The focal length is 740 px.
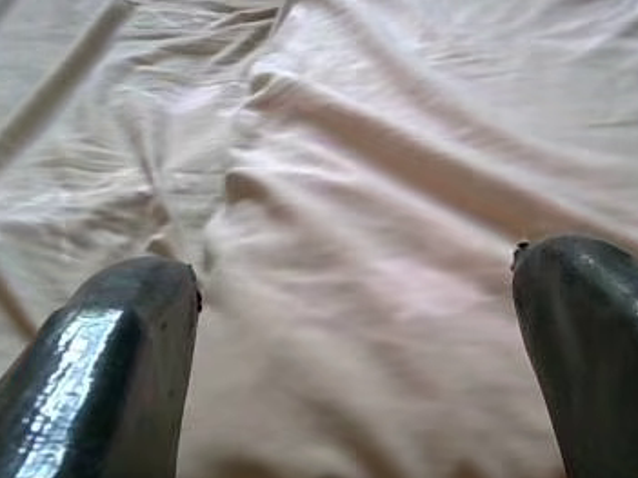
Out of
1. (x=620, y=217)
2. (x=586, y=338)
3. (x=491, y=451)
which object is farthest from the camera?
(x=620, y=217)

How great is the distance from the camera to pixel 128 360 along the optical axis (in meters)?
0.069

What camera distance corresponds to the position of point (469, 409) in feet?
0.982

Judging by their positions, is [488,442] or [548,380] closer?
[548,380]

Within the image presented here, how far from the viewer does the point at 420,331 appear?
0.331 m

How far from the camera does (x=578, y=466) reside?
0.084m

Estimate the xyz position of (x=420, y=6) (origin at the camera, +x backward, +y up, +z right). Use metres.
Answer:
(-0.592, 0.186, 0.081)

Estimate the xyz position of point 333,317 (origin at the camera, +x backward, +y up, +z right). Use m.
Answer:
(-0.348, -0.037, 0.007)

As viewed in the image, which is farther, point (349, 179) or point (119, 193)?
point (119, 193)

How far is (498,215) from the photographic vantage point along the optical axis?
0.378m

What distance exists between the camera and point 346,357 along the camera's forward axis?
328 mm

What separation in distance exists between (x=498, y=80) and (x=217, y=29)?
0.420 meters

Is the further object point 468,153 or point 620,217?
point 468,153

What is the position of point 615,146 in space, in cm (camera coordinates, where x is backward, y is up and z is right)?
(-41.1, 5.3, 16.9)

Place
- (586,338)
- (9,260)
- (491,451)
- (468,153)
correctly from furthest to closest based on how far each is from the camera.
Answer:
(9,260) → (468,153) → (491,451) → (586,338)

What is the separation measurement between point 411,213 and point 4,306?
0.308 m

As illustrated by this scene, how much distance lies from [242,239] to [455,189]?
12.1 cm

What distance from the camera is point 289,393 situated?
1.051 ft

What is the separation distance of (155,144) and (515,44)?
322mm

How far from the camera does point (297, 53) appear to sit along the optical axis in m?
0.579

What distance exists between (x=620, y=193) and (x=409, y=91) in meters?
0.169

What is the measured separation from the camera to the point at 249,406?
0.321 metres

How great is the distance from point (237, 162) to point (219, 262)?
0.306 feet
